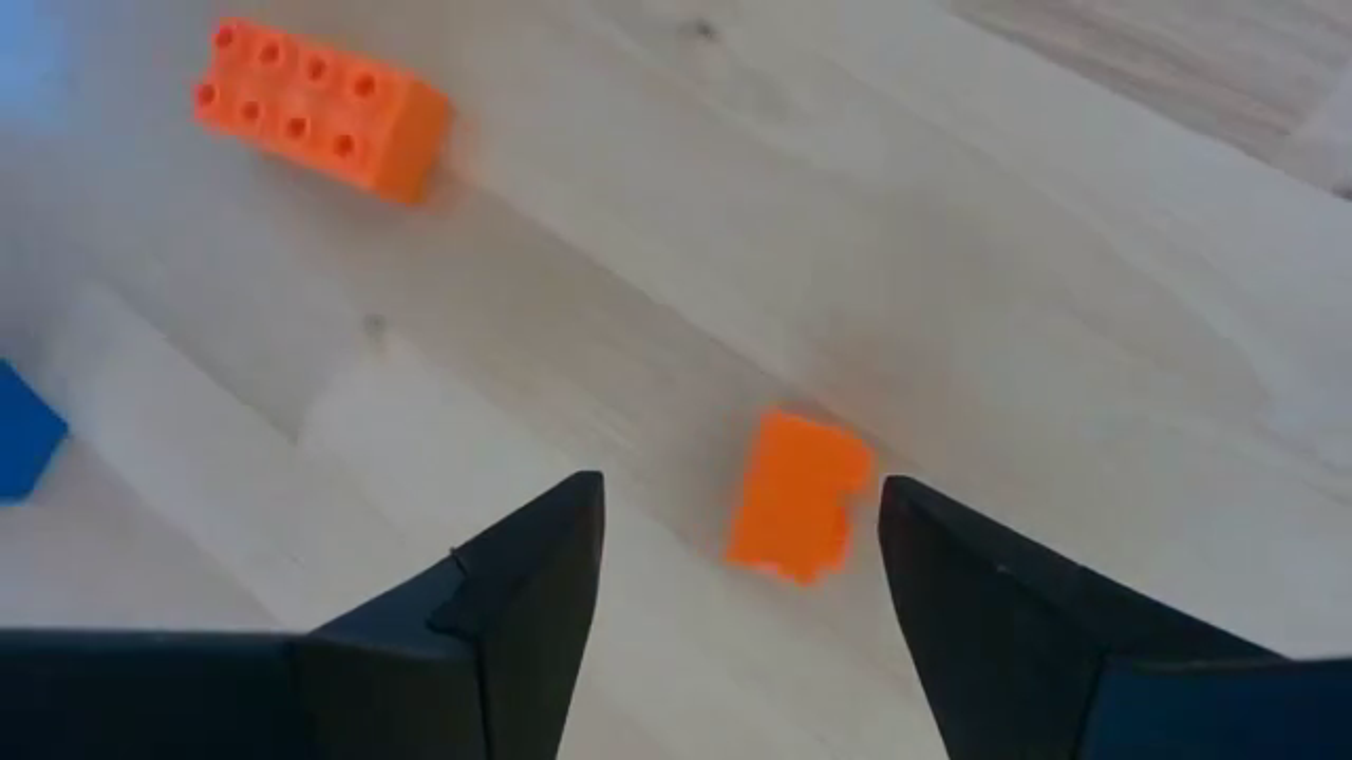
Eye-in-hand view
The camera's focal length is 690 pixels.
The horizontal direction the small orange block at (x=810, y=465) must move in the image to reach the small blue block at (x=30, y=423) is left.
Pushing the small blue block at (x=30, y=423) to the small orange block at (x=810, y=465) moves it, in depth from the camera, closer
